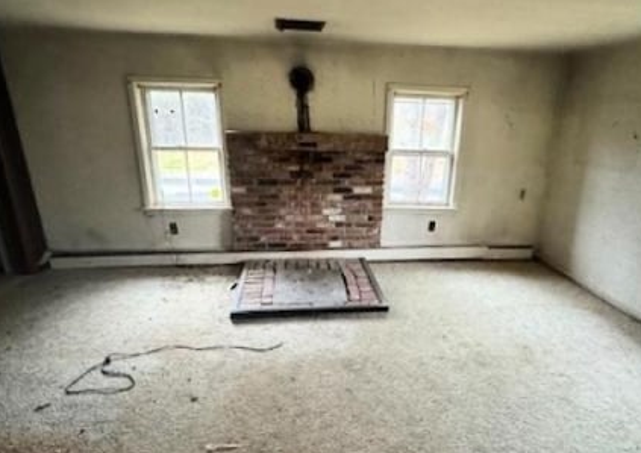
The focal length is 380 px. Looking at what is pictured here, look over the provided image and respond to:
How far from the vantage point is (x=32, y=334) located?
297 cm

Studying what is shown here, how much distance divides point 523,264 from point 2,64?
220 inches

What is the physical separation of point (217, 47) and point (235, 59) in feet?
0.62

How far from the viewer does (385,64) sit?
384 cm

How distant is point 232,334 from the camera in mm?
2950

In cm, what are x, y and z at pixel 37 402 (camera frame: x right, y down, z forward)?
(-161, 101, 230)

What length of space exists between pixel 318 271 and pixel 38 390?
2.29 metres

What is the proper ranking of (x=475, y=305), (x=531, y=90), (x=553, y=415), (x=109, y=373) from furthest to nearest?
(x=531, y=90), (x=475, y=305), (x=109, y=373), (x=553, y=415)

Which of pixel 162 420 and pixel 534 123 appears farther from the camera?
pixel 534 123

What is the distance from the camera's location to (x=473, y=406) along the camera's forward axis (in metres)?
2.16

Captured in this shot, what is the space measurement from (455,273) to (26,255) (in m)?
4.30

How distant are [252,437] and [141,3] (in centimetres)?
270

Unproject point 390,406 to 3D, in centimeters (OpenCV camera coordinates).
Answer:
(41, 105, 218)

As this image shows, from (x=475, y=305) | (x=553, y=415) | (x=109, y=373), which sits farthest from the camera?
(x=475, y=305)

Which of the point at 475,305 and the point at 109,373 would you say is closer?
the point at 109,373

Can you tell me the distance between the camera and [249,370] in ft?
8.31

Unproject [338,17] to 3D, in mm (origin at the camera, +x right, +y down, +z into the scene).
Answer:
(144, -1483, 2730)

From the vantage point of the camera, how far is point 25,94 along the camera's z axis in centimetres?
373

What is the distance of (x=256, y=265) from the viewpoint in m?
4.03

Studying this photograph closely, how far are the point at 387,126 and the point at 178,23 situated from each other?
6.92 feet

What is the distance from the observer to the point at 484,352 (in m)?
2.67

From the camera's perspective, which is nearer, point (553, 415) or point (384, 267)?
point (553, 415)

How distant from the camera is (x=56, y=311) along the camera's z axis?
3286 millimetres
